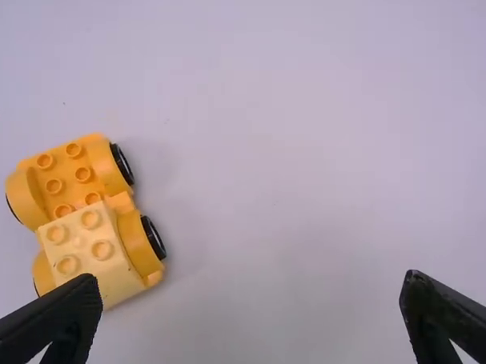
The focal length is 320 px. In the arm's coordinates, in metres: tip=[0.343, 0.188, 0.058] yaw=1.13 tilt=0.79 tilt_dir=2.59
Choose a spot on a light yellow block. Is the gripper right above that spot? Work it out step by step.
Light yellow block: pixel (93, 248)
Where the gripper would land: (233, 287)
Gap right in the image ≈ -0.067 m
Gap up in the image ≈ 0.018 m
Image right, in the arm's axes = (cos(yaw), sin(yaw)) = (cos(1.13), sin(1.13)) = (0.427, 0.904)
Image up, in the arm's axes = (-sin(yaw), cos(yaw)) = (-0.904, 0.427)
Move = gap right * image right + gap up * image up = -0.067 * (0.427, 0.904) + 0.018 * (-0.904, 0.427) = (-0.045, -0.053) m
New position = tip + move = (0.343, 0.188) + (-0.045, -0.053) = (0.298, 0.135) m
Length of the move = sqrt((-0.045)^2 + (-0.053)^2) = 0.070 m
Lined up (within 0.02 m)? 0.070 >= 0.02, so no
